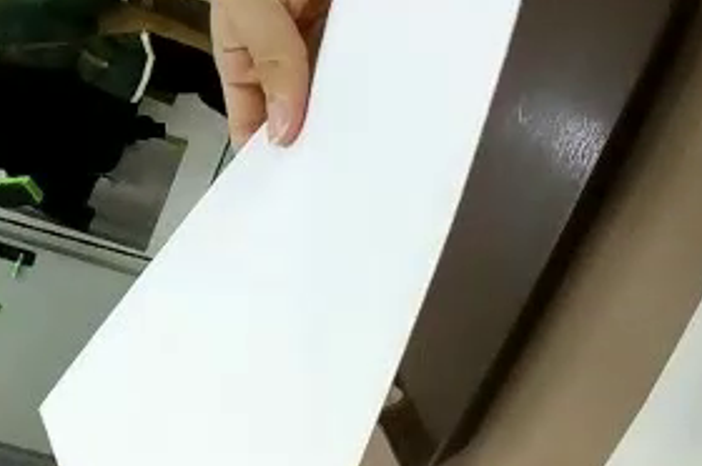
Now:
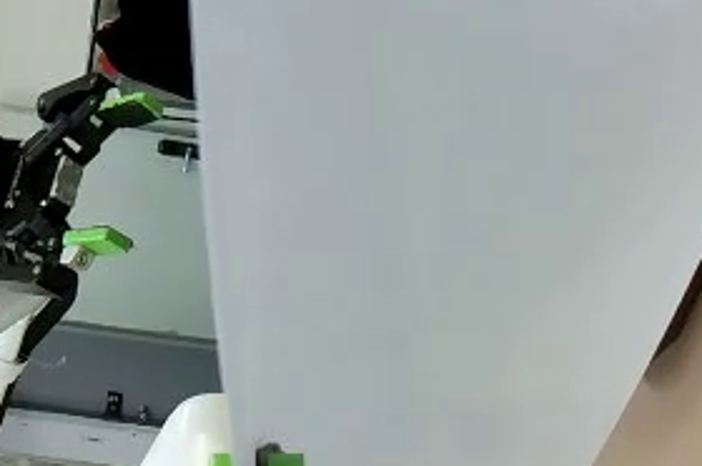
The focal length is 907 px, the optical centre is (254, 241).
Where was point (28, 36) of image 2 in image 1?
out of view
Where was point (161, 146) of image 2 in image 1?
out of view
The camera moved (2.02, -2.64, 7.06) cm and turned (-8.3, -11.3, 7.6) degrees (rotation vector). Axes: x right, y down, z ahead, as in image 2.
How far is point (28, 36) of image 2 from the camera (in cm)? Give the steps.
Same point in image 1: out of view, so can't triangulate
Estimated depth: about 436.5 cm
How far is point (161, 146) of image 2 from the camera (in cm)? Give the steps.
Same point in image 1: out of view, so can't triangulate
Estimated depth: about 452.0 cm
